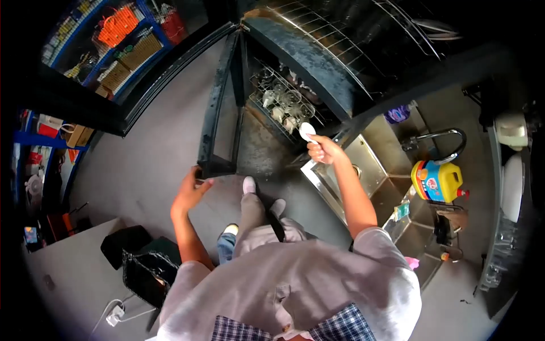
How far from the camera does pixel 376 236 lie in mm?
322

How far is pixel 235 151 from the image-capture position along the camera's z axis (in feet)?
4.048

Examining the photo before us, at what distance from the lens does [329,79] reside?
0.450 metres

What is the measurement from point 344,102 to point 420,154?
1.874 feet

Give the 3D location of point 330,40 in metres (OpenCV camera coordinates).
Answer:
(0.186, -0.468, 0.468)

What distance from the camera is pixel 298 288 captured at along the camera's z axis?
0.756 feet

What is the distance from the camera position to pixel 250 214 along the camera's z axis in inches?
33.23

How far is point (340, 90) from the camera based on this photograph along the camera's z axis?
457 mm

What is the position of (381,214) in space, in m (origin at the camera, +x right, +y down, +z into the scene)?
(0.522, 0.209, 0.757)

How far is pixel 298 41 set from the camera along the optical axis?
1.446ft

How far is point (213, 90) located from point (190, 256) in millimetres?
456

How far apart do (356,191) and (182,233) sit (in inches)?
17.93

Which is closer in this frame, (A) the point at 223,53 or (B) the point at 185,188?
(B) the point at 185,188

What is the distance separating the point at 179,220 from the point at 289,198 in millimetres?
1091

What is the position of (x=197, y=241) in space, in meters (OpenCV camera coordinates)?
(-0.201, 0.170, 0.377)

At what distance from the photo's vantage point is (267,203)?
137.8cm

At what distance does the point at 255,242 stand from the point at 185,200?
268 millimetres

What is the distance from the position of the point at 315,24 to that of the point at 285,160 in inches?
39.88

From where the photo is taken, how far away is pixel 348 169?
17.97 inches
